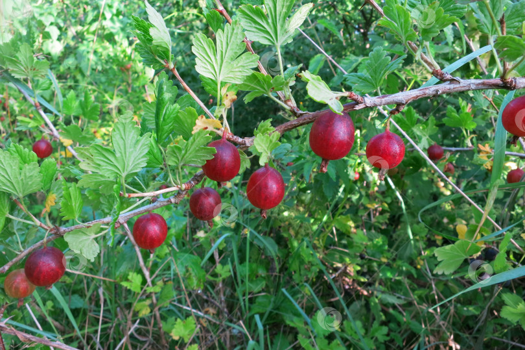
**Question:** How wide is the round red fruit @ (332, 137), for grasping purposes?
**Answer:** 15mm wide.

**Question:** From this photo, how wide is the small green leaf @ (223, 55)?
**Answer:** I'd say 22mm.

